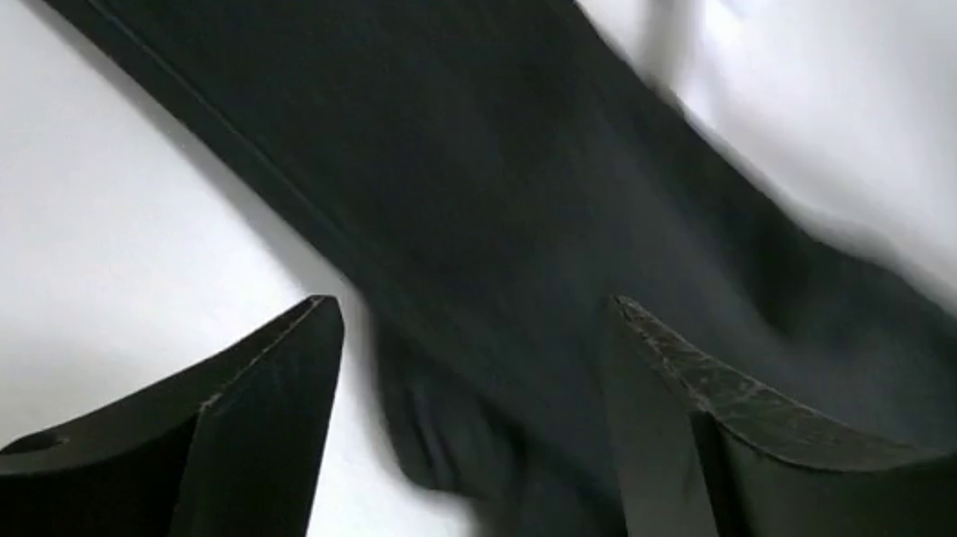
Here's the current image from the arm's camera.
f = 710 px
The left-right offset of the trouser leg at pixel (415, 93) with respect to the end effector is 2.3 cm to the left.
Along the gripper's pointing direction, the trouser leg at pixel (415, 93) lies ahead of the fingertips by 12.7 cm.
